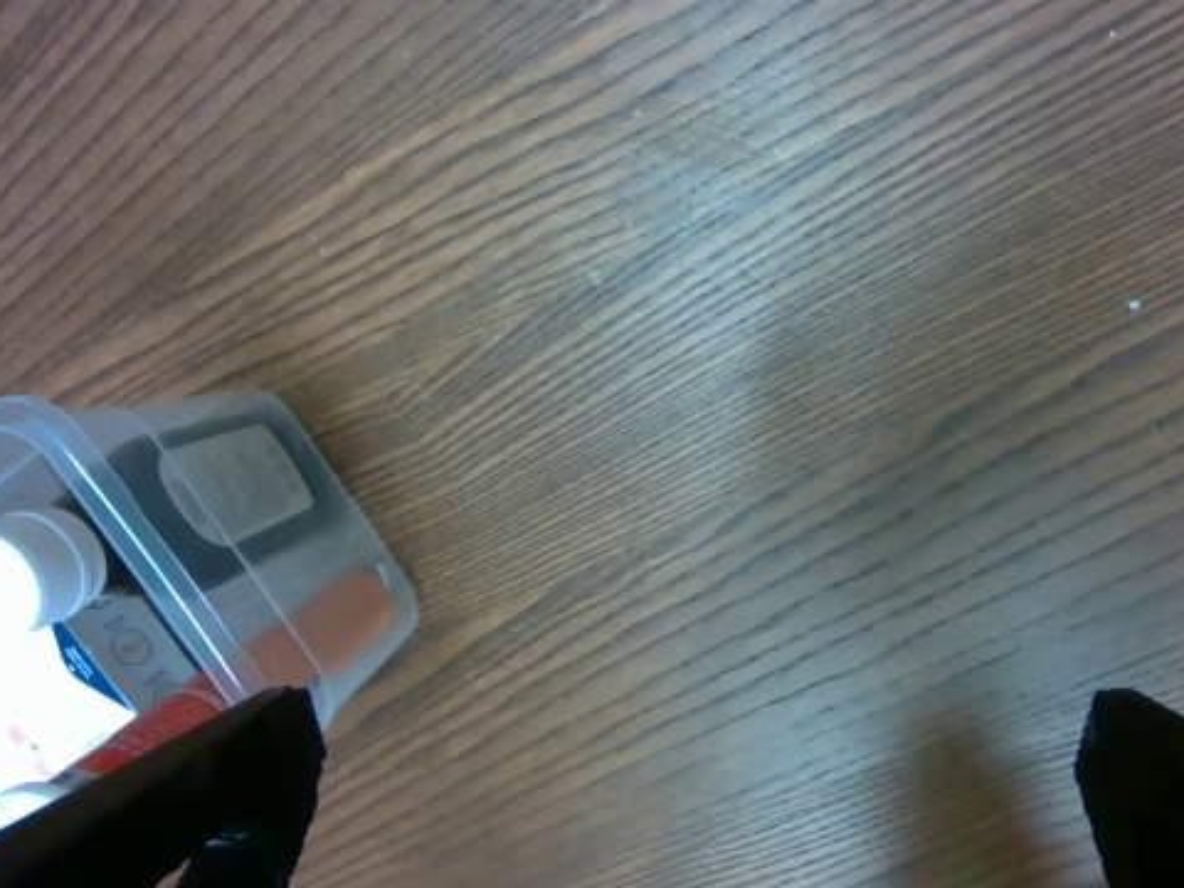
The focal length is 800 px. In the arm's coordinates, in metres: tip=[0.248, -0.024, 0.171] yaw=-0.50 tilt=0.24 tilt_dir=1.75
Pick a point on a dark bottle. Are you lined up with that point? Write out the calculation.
Dark bottle: at (228, 482)
Spot straight below the gripper: (775, 417)
Gap right in the image ~ -0.169 m
Gap up in the image ~ -0.016 m
Image right, in the arm's axes = (cos(yaw), sin(yaw)) = (cos(-0.50), sin(-0.50)) = (0.878, -0.479)
Image up, in the arm's axes = (-sin(yaw), cos(yaw)) = (0.479, 0.878)
Move = gap right * image right + gap up * image up = -0.169 * (0.878, -0.479) + (-0.016) * (0.479, 0.878) = (-0.156, 0.067) m
Goal = tip + move = (0.248, -0.024) + (-0.156, 0.067) = (0.092, 0.043) m
Distance to move = sqrt((-0.156)**2 + 0.067**2) = 0.170 m
Lined up (within 0.02 m)? 0.170 >= 0.02, so no
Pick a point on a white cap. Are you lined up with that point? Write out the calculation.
White cap: at (18, 568)
Spot straight below the gripper: (775, 417)
Gap right in the image ~ -0.179 m
Gap up in the image ~ -0.020 m
Image right, in the arm's axes = (cos(yaw), sin(yaw)) = (cos(-0.50), sin(-0.50)) = (0.878, -0.479)
Image up, in the arm's axes = (-sin(yaw), cos(yaw)) = (0.479, 0.878)
Move = gap right * image right + gap up * image up = -0.179 * (0.878, -0.479) + (-0.020) * (0.479, 0.878) = (-0.167, 0.068) m
Goal = tip + move = (0.248, -0.024) + (-0.167, 0.068) = (0.081, 0.044) m
Distance to move = sqrt((-0.167)**2 + 0.068**2) = 0.180 m
Lined up (within 0.02 m)? 0.180 >= 0.02, so no
